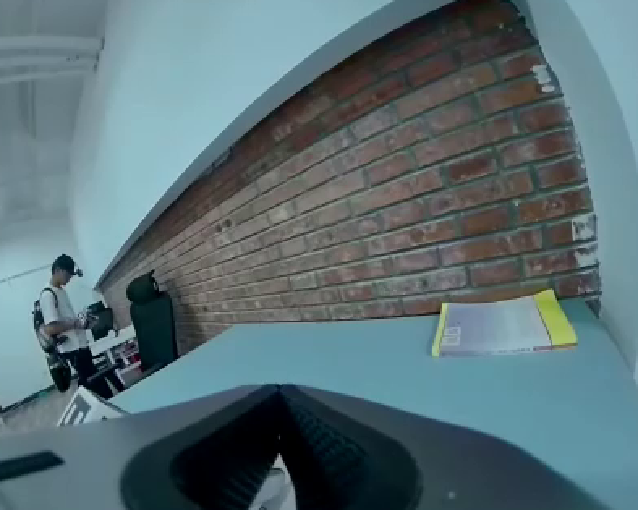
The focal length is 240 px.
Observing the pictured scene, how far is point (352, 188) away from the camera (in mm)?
638

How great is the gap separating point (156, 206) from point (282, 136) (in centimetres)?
74.7

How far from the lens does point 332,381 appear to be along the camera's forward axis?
470 mm

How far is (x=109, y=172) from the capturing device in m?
1.278

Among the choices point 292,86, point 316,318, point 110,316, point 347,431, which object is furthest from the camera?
point 110,316

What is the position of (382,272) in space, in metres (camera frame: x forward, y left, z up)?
(0.653, -0.172, -0.047)

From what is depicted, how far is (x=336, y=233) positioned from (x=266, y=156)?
342 mm

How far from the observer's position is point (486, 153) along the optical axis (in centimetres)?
45.8

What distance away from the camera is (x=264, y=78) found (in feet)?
1.706

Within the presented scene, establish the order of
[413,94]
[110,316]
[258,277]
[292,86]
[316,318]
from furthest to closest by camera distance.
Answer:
[110,316], [258,277], [316,318], [292,86], [413,94]

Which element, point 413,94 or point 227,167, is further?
point 227,167

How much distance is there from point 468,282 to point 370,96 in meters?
0.499

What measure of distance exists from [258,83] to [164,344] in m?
1.386

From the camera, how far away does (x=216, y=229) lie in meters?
0.987

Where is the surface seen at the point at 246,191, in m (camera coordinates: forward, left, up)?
(0.834, 0.253, 0.229)

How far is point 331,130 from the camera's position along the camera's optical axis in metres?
0.620

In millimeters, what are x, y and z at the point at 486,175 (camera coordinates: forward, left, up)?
(470, -358, 169)

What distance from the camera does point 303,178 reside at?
70.4 centimetres

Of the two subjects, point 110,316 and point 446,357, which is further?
point 110,316

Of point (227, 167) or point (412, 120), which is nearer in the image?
point (412, 120)

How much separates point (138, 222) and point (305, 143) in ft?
3.557

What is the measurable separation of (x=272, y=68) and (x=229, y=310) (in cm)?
98.6

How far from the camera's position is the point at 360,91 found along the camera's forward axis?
0.551 meters
